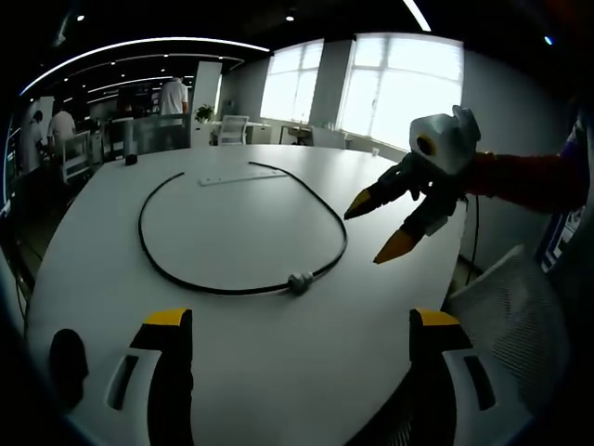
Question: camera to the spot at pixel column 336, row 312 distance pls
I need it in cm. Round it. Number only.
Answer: 22

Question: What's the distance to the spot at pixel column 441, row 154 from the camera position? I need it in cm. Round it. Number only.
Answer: 15

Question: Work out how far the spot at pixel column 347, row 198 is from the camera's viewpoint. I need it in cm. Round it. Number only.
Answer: 57

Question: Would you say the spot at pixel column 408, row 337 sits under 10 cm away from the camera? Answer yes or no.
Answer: no

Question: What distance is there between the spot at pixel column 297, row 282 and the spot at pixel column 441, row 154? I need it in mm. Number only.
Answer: 219

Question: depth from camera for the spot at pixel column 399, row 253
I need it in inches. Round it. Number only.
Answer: 7

